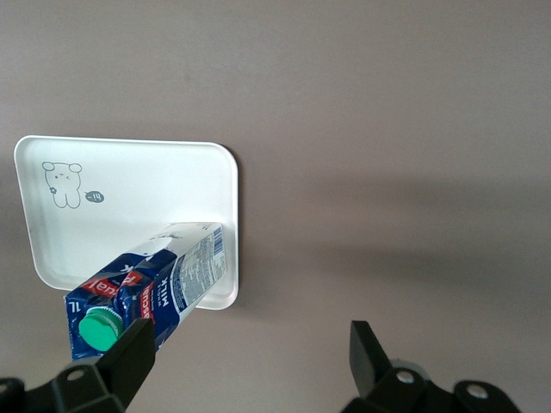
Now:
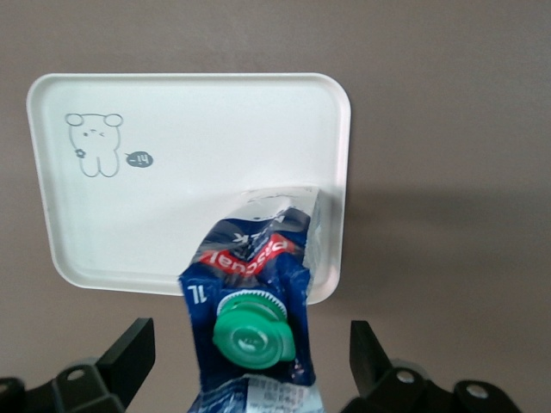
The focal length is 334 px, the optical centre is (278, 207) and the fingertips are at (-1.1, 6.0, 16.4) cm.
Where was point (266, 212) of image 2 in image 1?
[153, 249]
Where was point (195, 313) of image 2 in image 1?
[71, 318]
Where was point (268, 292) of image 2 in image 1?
[110, 308]
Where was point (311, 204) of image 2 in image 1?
[188, 243]
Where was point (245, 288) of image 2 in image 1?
[99, 305]
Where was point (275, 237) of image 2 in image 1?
[130, 274]
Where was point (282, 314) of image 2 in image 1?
[118, 321]
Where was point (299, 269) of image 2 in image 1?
[127, 296]
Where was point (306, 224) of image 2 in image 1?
[165, 262]
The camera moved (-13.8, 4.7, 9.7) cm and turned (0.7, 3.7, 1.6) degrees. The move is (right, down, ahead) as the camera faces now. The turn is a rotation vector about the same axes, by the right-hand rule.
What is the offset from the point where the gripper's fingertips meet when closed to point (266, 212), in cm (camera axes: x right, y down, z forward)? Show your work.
Match in image 1: (153, 249)
Lens distortion: small
Without the rotation = (153, 249) rotated by (-0.7, -3.7, -1.6) degrees = (129, 258)
Parallax in x = 129 - 266 = -137 px
Pixels from centre = 129 - 278 = -149 px
Depth = (focal length · move right - pixels from centre · move ahead) / parallax = (334 · (-13.8) - (-149) · 9.7) / (-137) = (-4609.2 - (-1445.3)) / (-137) = -3163.9 / (-137) = 23.1 cm
Right of the camera = (x - centre x) · depth / focal length = (266 - 278) · 23.1 / 334 = -0.8 cm
Down from the camera = (y - centre y) · depth / focal length = (212 - 207) · 23.1 / 334 = 0.3 cm
Offset = (right, down, depth) - fingertips = (-0.8, 0.3, 23.1) - (-1.1, 6.0, 16.4) = (0.3, -5.7, 6.7) cm
Is that point where the fingertips would close? no
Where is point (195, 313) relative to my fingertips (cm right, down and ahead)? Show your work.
Match in image 1: (71, 318)
Lens distortion: small
Without the rotation = (71, 318) rotated by (-0.7, -3.7, -1.6) degrees = (42, 334)
Parallax in x = 42 - 195 = -153 px
Pixels from centre = 42 - 278 = -236 px
Depth = (focal length · move right - pixels from centre · move ahead) / parallax = (334 · (-13.8) - (-236) · 9.7) / (-153) = (-4609.2 - (-2289.2)) / (-153) = -2320 / (-153) = 15.2 cm
Right of the camera = (x - centre x) · depth / focal length = (195 - 278) · 15.2 / 334 = -3.8 cm
Down from the camera = (y - centre y) · depth / focal length = (313 - 207) · 15.2 / 334 = 4.8 cm
Offset = (right, down, depth) - fingertips = (-3.8, 4.8, 15.2) - (-1.1, 6.0, 16.4) = (-2.7, -1.2, -1.2) cm
Is that point where the fingertips would close? maybe
